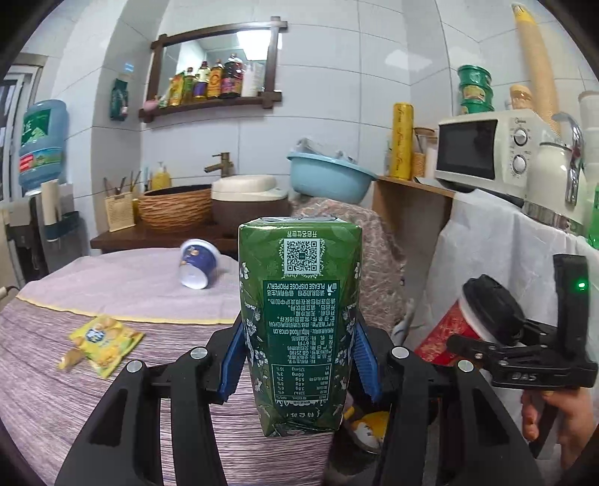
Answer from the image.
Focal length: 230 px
open gripper how much for the green drink carton at 299,321? Answer in cm.
Approximately 4.6cm

Say the depth of the brass tap at 221,166. Answer in cm.
Approximately 95.4cm

which of the blue basin at 330,175 and the green drink carton at 299,321 does the camera see from farther away
The blue basin

